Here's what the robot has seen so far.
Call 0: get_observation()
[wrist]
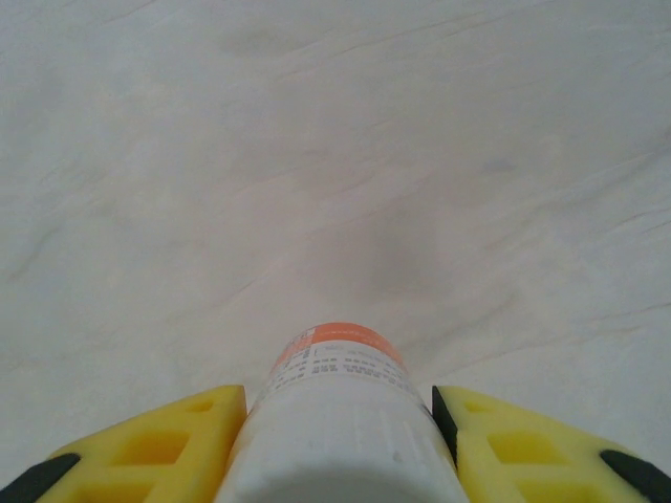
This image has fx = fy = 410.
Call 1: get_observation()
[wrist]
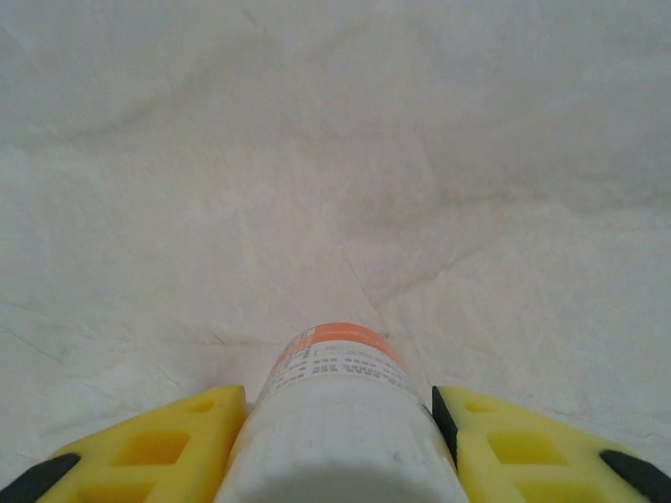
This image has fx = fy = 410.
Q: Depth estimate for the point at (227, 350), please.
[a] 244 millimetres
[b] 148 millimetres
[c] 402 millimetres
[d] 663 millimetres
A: [a]
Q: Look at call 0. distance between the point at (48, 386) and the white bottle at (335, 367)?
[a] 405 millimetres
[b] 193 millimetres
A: [b]
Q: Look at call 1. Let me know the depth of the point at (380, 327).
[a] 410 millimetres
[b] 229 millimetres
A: [b]
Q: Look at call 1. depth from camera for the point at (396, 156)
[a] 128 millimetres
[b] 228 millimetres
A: [b]
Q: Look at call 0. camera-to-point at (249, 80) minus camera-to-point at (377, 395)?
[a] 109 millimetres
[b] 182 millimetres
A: [a]
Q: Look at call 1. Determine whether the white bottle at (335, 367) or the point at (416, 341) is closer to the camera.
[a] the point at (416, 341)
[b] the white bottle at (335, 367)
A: [b]
